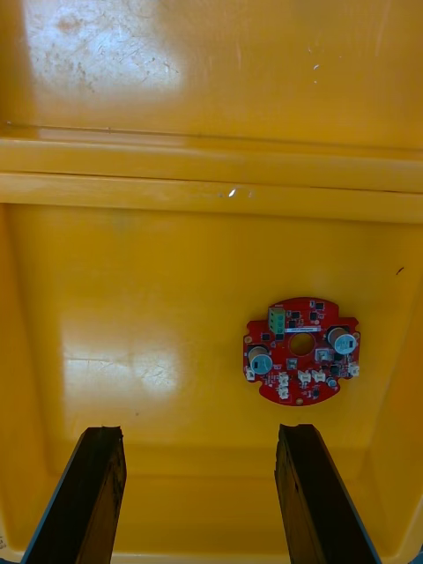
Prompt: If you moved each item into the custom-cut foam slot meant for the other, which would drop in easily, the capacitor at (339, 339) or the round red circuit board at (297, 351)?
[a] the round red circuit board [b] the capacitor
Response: [b] the capacitor

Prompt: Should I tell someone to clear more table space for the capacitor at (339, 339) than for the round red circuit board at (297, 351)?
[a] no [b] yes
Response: [a] no

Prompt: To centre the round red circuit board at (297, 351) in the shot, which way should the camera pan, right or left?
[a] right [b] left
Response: [a] right

